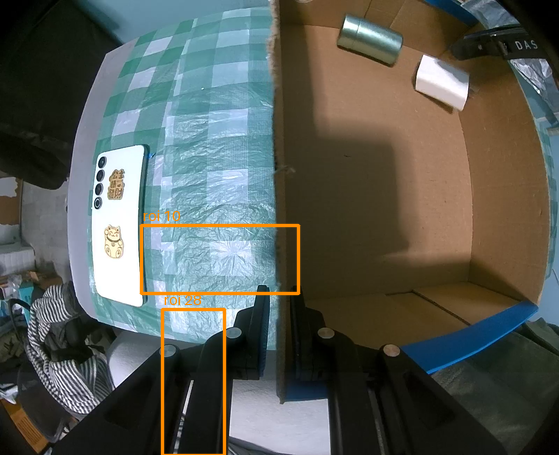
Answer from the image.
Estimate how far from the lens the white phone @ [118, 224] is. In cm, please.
16.6 centimeters
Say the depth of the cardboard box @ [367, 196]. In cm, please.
16.5 centimeters
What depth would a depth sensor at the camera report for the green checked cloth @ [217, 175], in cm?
16.7 centimeters
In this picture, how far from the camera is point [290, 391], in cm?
6.9 centimeters
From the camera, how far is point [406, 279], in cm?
17.1 centimeters
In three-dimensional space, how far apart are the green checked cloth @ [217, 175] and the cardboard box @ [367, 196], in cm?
12.6 centimeters
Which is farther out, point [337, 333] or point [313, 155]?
point [313, 155]
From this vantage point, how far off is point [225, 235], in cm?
17.1 centimeters
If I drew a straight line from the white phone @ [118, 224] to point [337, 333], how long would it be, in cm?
20.4 centimeters
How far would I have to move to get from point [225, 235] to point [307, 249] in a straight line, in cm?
6.8 centimeters
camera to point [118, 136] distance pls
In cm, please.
16.3 centimeters
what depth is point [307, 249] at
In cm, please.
16.9 centimeters
